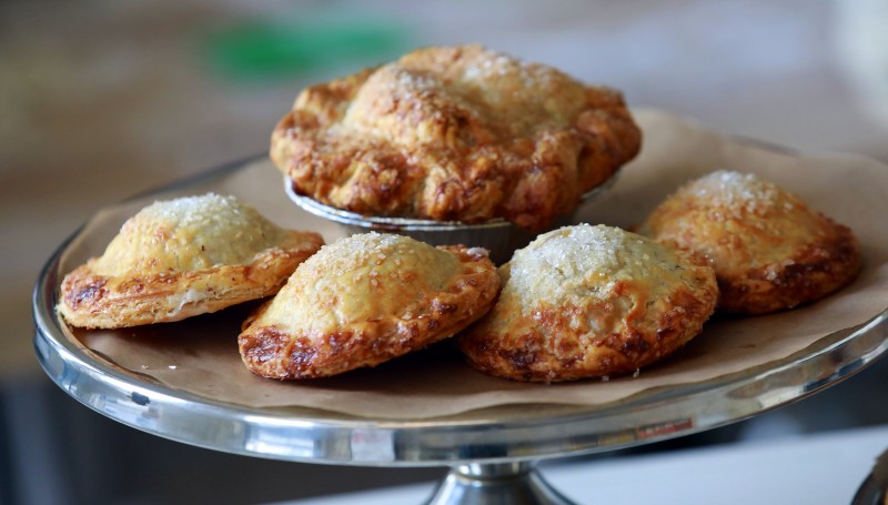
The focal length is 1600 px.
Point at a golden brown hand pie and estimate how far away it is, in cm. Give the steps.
Pixel: (454, 139)
Edge pixels: (271, 142), (637, 135)
Size in the image = sqrt((637 - 271)^2 + (142 - 135)^2) = 366 px
Real size ≈ 14.0 cm
Distance from the camera = focal length * real size / size in the image = 1600 * 14.0 / 366 = 61.2 cm
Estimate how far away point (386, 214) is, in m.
0.598
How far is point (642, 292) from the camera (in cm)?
52.4
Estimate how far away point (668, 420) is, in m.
0.474
